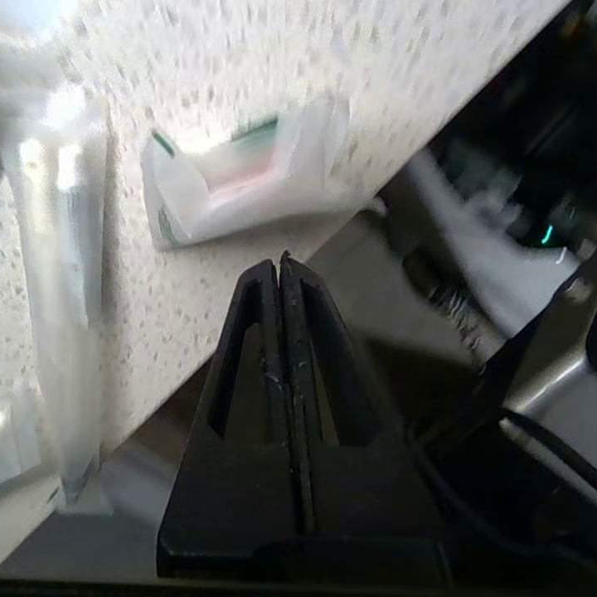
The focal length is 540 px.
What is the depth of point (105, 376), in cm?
26.8
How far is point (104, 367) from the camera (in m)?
0.27
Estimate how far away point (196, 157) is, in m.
0.20
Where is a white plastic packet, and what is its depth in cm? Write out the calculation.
Location: (220, 191)
Edges: (144, 194), (336, 152)
Size in pixels = sqrt((336 - 144)**2 + (194 - 152)**2) = 197 px
Physical size ~ 6.6 cm
Depth = focal length * physical size / size in pixels = 540 * 6.6 / 197 = 18.1 cm
